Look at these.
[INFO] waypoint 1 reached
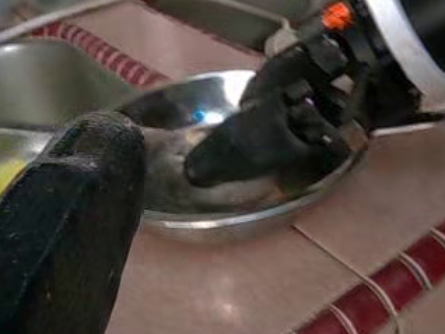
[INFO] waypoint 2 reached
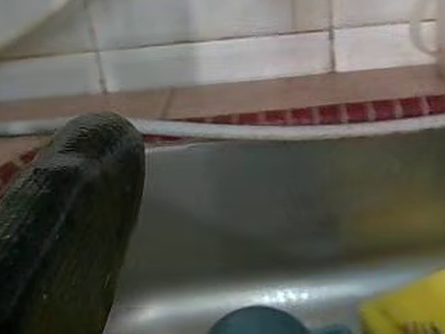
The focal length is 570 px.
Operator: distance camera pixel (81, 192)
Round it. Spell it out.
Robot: three inches
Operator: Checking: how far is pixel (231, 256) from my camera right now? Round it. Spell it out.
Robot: seventeen inches
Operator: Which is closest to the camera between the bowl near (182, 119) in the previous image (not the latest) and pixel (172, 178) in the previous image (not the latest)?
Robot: pixel (172, 178) in the previous image (not the latest)
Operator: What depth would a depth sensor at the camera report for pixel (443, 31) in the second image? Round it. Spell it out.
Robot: fifteen inches
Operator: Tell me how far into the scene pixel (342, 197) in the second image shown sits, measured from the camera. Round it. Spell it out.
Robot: sixteen inches
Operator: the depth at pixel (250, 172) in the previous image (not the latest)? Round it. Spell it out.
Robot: ten inches
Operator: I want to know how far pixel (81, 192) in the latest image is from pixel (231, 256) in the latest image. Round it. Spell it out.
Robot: fifteen inches
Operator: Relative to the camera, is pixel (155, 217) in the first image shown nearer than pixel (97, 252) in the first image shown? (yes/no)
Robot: no
